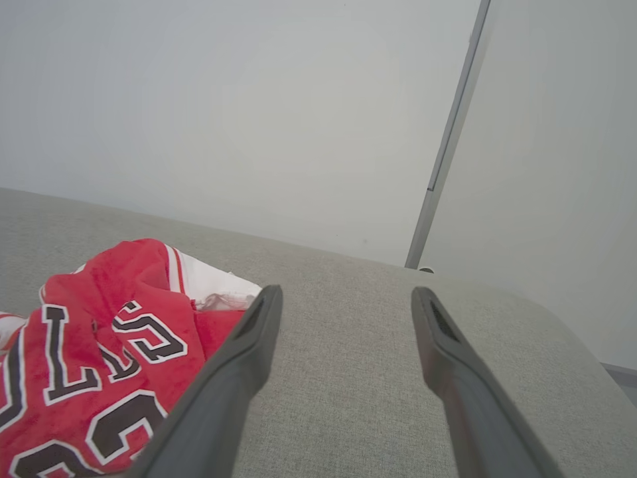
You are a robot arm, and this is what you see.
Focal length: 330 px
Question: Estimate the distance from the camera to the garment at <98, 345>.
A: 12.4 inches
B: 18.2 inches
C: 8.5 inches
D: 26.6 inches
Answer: C: 8.5 inches

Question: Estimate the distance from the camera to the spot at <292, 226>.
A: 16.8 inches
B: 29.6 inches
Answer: B: 29.6 inches

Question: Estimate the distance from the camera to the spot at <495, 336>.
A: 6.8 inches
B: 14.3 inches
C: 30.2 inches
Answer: B: 14.3 inches

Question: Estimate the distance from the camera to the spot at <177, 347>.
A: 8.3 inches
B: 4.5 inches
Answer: A: 8.3 inches

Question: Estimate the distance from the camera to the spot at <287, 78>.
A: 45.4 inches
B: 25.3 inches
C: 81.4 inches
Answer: B: 25.3 inches

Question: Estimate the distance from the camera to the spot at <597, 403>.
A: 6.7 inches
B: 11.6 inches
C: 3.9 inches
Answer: B: 11.6 inches

